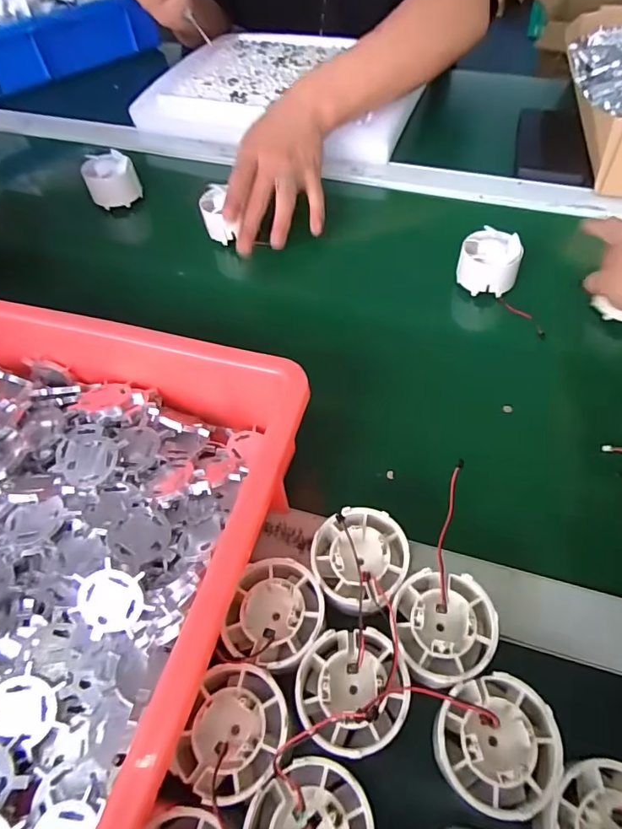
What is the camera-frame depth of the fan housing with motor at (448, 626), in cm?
24.2
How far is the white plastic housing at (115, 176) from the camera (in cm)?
51.0
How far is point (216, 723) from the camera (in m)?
0.207
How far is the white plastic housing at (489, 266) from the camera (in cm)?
42.9
